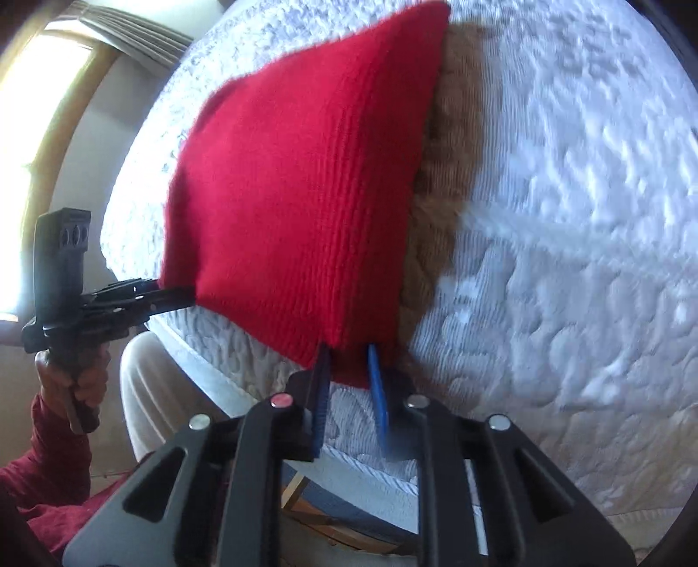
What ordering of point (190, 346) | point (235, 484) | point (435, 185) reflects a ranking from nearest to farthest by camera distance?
point (235, 484)
point (435, 185)
point (190, 346)

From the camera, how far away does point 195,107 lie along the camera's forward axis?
13.28 inches

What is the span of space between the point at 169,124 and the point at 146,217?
0.245 metres

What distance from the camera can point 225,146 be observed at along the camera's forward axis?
0.566 feet

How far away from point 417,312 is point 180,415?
0.303 meters

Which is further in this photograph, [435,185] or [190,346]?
[190,346]

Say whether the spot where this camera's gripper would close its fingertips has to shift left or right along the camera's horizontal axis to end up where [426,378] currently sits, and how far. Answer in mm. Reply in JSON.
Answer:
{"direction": "right", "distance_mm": 38}

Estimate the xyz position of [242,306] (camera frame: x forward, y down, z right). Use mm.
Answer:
(157, 12, -67)

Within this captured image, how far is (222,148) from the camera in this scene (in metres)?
0.175

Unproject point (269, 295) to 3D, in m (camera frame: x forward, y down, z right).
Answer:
(0.145, 0.004, -0.045)

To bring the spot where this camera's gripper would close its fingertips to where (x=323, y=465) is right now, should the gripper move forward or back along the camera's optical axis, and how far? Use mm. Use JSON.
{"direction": "forward", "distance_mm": 33}

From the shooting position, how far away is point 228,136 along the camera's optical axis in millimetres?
172

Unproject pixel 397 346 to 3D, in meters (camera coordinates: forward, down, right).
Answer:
(0.136, 0.031, 0.024)

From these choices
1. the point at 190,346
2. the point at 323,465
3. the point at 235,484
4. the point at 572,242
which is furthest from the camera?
the point at 190,346

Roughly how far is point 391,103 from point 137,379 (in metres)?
0.396

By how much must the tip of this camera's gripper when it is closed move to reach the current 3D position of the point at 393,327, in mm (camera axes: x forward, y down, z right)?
(3, -17, 20)

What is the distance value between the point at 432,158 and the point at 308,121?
0.241ft

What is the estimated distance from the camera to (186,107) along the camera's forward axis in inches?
14.36

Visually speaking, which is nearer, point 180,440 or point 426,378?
point 180,440

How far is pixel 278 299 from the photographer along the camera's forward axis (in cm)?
14.2

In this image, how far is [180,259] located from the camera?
20.2 centimetres

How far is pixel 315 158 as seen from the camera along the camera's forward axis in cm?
12.4

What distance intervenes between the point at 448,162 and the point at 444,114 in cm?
3.9

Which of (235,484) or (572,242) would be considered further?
(572,242)

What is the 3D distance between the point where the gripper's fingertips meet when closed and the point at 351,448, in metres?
0.069

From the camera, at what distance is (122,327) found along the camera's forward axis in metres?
0.140

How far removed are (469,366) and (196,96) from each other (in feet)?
1.946
